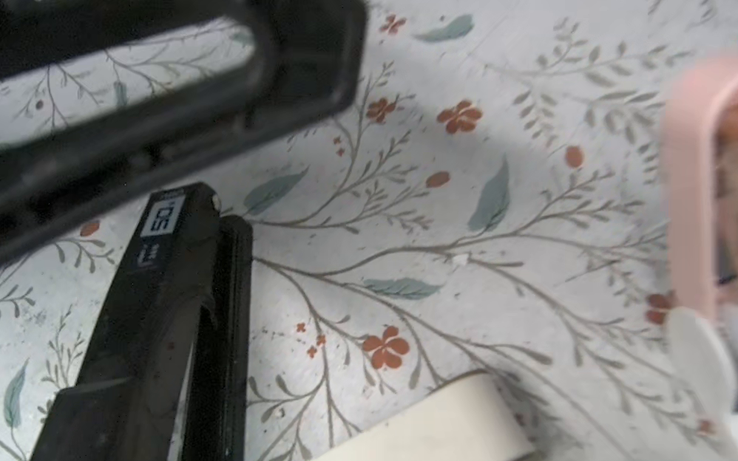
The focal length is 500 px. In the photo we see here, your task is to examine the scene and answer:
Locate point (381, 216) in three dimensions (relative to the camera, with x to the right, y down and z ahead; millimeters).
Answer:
(5, -4, 197)

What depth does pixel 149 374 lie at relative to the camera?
0.131 meters

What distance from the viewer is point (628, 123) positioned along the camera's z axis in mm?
188

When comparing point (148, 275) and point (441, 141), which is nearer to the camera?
point (148, 275)

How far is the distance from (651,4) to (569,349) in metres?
0.142

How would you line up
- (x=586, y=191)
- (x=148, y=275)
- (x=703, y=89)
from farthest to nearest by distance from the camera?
(x=586, y=191) > (x=148, y=275) > (x=703, y=89)

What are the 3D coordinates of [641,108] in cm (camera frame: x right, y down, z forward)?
(9.9, -4.0, 19.0)

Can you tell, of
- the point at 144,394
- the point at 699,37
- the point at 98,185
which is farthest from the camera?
the point at 699,37

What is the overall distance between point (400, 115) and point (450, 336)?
98 mm

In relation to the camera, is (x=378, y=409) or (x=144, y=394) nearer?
(x=144, y=394)

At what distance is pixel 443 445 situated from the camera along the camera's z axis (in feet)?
0.377

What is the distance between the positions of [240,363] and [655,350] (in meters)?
0.135

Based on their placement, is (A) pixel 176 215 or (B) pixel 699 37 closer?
(A) pixel 176 215

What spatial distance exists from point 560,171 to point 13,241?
0.552ft

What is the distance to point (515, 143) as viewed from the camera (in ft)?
0.646

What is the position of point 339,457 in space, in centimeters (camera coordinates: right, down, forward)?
(-0.7, 5.2, 11.5)

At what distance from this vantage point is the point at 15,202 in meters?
0.063

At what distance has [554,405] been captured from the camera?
0.473 ft

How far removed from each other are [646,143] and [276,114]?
0.506ft

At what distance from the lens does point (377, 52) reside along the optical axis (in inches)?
9.70

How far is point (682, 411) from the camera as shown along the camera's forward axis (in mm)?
134

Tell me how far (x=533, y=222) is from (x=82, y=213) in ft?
0.480

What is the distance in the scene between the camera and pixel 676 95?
0.113 meters
